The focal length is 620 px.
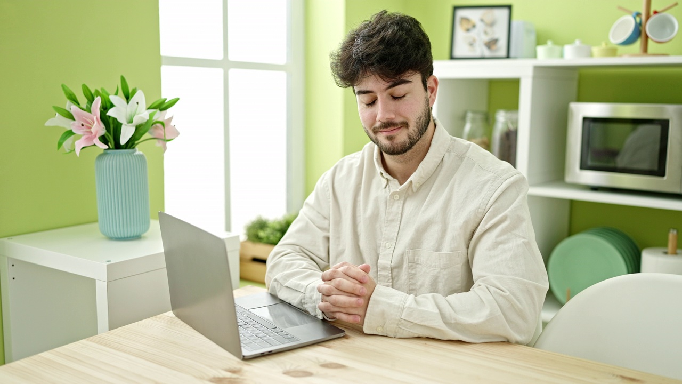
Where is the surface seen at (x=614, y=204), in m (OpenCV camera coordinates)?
(1.12, 0.05, 2.54)

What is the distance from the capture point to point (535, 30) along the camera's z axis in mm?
2680

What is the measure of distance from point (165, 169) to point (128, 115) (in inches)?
27.5

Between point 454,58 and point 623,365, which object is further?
point 454,58

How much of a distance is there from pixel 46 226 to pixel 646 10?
2116 millimetres

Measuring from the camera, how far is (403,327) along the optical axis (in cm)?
116

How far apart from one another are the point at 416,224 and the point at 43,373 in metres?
0.80

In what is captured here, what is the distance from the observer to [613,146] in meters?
2.25

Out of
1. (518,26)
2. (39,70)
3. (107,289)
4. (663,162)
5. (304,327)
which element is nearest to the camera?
(304,327)

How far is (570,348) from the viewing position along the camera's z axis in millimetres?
1237

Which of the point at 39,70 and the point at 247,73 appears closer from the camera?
the point at 39,70

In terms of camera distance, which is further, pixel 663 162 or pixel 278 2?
pixel 278 2

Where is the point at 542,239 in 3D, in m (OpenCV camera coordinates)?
(0.80, 0.19, 2.47)

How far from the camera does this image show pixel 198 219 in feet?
8.21

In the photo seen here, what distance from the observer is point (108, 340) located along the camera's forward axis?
3.71 ft

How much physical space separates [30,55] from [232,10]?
988 millimetres

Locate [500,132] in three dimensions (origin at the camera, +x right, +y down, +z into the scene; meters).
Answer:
(0.65, -0.24, 2.53)

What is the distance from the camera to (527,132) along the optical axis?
2.34 m

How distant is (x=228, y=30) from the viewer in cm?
250

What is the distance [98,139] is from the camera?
5.42ft

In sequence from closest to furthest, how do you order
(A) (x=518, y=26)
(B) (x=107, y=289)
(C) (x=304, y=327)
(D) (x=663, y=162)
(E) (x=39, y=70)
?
(C) (x=304, y=327) < (B) (x=107, y=289) < (E) (x=39, y=70) < (D) (x=663, y=162) < (A) (x=518, y=26)

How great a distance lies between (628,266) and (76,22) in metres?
2.04

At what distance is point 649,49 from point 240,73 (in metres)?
1.63
